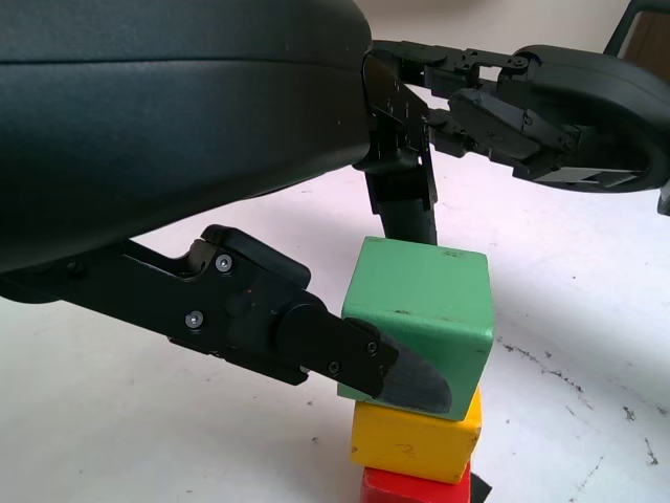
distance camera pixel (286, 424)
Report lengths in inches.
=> 9.1 in
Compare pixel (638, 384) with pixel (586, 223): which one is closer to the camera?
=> pixel (638, 384)
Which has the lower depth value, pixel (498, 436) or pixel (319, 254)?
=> pixel (498, 436)
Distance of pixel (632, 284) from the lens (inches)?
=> 13.0 in
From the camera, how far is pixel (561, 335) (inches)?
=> 11.3 in
